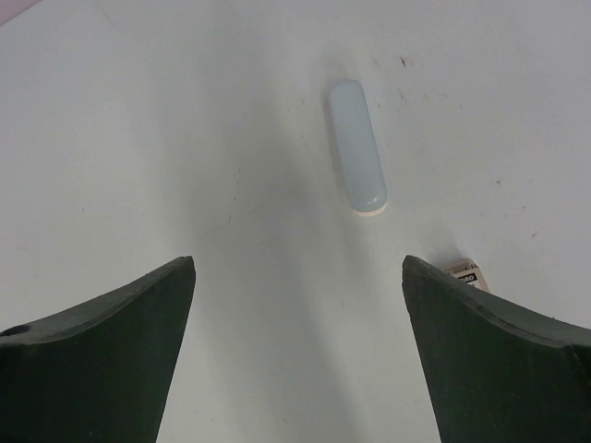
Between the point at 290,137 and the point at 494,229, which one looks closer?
the point at 494,229

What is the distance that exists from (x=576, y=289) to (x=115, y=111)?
0.448 m

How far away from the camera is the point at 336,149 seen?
1.050 feet

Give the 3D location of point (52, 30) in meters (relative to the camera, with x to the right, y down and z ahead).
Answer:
(-0.264, -0.204, 0.396)

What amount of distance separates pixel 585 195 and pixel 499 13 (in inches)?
6.52

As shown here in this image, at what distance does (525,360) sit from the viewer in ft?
0.218

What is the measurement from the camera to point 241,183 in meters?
0.337

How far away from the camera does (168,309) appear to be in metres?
0.121

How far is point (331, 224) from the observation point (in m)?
0.317

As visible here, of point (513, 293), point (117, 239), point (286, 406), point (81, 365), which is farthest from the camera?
point (117, 239)

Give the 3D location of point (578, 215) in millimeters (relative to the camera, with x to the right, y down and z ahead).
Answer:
(224, -1, 276)

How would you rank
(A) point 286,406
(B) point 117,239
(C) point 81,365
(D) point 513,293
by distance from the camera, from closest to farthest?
(C) point 81,365, (D) point 513,293, (A) point 286,406, (B) point 117,239

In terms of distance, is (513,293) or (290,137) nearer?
(513,293)

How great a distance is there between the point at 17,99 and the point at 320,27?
13.48 inches

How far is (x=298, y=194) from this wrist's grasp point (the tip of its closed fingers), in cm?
17.9

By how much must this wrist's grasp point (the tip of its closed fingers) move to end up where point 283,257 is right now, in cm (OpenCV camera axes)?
(-0.8, 1.9, 17.4)

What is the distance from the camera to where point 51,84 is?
1.288ft

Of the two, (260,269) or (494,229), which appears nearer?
(494,229)

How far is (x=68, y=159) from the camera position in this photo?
382 mm

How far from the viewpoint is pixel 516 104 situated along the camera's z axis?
0.291 meters

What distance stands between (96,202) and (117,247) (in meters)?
0.053

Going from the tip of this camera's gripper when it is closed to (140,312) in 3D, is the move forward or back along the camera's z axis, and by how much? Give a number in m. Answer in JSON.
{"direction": "back", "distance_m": 0.049}

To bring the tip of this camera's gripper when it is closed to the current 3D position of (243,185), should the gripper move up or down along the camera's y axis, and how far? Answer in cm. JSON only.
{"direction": "up", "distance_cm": 4.6}

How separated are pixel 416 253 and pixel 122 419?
0.256 m

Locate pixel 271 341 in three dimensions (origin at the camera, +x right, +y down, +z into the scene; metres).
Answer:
(-0.020, 0.112, 0.322)

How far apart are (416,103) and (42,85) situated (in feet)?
1.288

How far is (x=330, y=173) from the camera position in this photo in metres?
0.320
